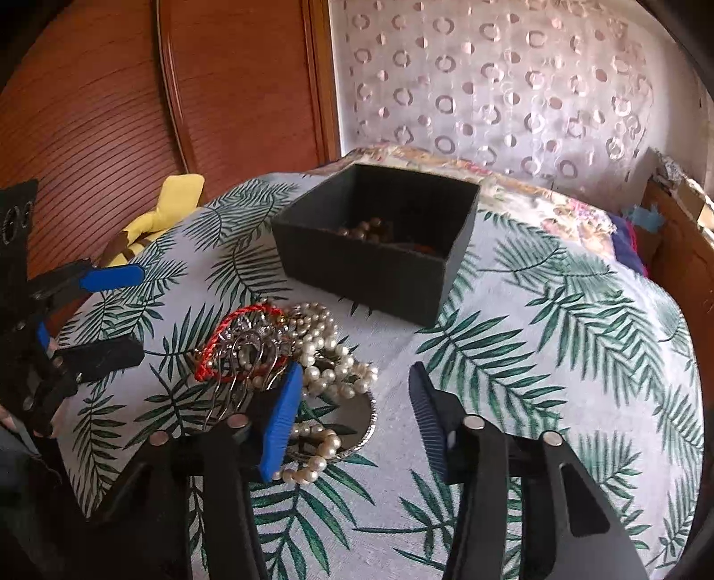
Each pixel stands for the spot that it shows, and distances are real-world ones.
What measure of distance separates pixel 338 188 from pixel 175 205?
0.498 meters

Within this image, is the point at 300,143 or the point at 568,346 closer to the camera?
the point at 568,346

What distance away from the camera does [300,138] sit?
108.4 centimetres

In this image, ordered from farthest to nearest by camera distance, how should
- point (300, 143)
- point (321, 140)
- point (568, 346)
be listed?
1. point (321, 140)
2. point (300, 143)
3. point (568, 346)

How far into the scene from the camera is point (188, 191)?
526mm

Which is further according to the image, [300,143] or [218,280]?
[300,143]

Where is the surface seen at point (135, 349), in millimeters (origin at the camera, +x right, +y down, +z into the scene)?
(-108, 24, 101)

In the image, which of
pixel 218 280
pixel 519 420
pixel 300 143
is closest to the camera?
pixel 519 420

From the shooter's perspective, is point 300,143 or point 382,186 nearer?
point 382,186

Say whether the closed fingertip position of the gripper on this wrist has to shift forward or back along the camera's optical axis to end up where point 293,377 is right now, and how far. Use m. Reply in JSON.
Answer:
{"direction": "back", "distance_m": 0.024}

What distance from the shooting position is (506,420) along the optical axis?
0.127 meters

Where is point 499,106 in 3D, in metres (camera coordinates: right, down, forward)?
(0.953, -1.293, 1.302)

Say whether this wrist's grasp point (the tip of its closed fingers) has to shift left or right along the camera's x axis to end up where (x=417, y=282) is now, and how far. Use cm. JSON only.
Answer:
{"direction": "right", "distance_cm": 3.4}

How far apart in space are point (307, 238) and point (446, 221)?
130 millimetres

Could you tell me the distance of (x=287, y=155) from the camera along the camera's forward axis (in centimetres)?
106.7

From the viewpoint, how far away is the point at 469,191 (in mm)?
208

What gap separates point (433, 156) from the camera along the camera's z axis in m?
1.229

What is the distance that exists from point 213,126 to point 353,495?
1.031 meters

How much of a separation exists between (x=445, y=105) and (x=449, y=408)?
6.825ft

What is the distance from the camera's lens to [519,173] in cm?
154.7

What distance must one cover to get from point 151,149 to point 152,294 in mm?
716

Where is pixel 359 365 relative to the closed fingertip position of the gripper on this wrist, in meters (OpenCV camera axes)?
(0.001, -0.001, 0.020)

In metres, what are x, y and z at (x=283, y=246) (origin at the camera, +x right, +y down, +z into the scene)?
(-0.053, -0.040, 0.195)

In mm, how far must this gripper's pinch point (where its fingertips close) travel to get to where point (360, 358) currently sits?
37

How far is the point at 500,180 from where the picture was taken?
3.443 feet

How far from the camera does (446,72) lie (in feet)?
4.292

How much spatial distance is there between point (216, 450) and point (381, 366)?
11.4 centimetres
